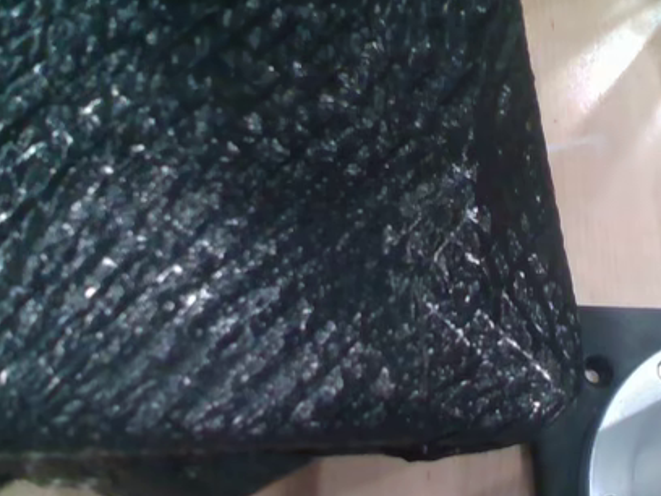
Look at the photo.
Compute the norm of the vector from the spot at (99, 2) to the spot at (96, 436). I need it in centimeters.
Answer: About 11.3 cm
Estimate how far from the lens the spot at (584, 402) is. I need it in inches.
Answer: About 13.1 in
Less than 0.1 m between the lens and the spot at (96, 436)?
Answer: No
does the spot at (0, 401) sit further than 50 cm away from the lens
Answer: No
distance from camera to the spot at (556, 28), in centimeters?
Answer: About 40.4 cm
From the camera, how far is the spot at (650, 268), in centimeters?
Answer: About 36.5 cm
